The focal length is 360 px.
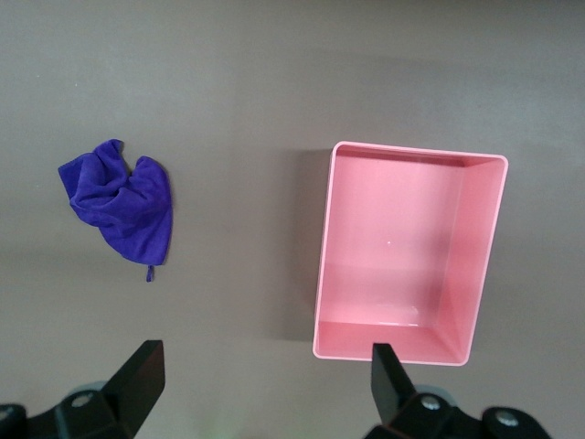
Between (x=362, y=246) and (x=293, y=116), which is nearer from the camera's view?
(x=293, y=116)

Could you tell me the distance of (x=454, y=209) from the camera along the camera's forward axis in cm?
59.0

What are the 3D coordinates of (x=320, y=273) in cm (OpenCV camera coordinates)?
(3.8, 7.7, 52.6)

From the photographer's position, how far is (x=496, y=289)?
62.5 centimetres

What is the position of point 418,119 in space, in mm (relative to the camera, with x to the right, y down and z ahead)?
(196, -162, 561)

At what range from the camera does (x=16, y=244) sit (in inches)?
23.36

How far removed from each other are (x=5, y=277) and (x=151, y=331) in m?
0.264

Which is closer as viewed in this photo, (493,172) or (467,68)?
(493,172)

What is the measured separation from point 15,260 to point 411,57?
2.409 ft

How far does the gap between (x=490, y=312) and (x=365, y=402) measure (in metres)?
0.287

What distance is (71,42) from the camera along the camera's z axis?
52.9 centimetres

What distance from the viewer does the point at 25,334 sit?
2.058ft

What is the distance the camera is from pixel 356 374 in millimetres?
656

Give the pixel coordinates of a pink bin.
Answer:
(324,265)

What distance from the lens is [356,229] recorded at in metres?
0.593

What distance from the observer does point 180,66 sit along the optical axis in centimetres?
53.9

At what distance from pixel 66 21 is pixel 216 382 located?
0.643m
